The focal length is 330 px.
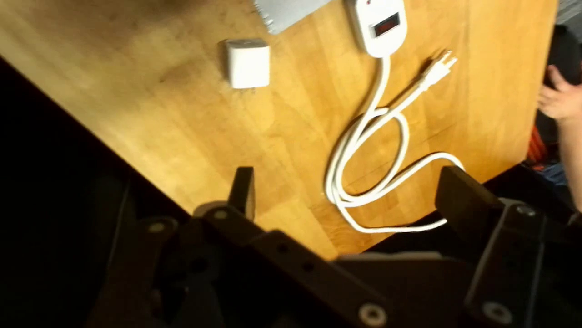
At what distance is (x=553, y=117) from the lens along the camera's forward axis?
2.592 feet

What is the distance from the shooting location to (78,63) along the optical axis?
0.30 metres

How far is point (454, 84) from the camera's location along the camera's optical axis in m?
0.48

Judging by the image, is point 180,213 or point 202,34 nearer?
point 202,34

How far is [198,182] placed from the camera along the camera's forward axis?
1.431ft

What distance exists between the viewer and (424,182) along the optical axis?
615 millimetres

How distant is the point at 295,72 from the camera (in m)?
0.39

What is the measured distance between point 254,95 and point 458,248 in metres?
0.52

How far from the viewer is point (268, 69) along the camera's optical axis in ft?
1.12

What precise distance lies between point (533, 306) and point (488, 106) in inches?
21.57

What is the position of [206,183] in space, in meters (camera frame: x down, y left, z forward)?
(0.023, 0.114, 0.440)

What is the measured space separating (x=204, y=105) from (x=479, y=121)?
0.45 m

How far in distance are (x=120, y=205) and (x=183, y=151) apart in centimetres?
9.0

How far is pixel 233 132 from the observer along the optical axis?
1.334 ft

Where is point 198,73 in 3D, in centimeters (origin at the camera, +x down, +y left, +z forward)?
(-9.6, 9.9, 34.8)

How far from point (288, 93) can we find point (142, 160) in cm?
18.8

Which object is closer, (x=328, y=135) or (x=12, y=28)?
(x=12, y=28)

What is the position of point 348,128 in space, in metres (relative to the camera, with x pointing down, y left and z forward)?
(-0.052, -0.079, 0.468)

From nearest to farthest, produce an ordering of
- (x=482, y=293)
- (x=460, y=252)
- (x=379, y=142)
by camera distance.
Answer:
(x=482, y=293)
(x=379, y=142)
(x=460, y=252)

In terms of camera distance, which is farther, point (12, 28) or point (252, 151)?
point (252, 151)

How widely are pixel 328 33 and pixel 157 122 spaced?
0.21 m

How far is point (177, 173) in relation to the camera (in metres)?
0.41

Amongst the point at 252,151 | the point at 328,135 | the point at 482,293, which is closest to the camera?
the point at 482,293
